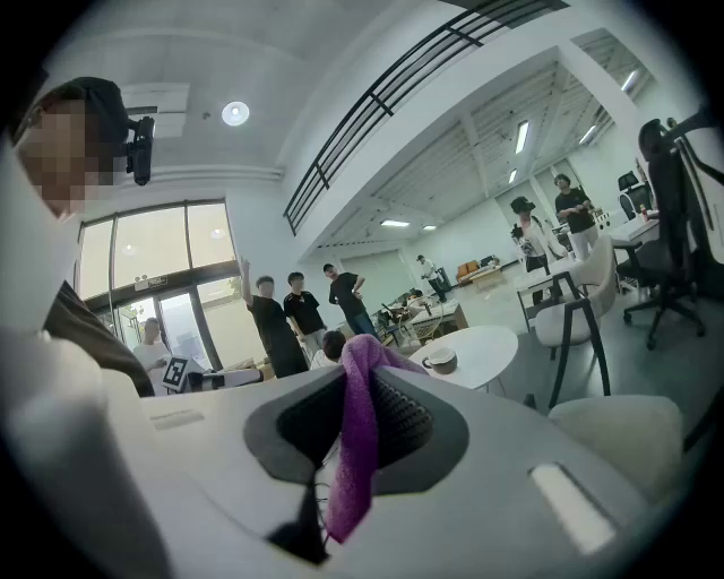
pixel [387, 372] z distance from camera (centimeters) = 9.5
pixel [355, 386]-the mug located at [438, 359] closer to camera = pixel [355, 386]
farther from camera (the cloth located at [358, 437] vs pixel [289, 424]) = cloth located at [358, 437]
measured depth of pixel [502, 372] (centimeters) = 35.3
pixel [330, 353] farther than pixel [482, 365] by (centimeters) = 78.3
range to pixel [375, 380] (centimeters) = 9.7
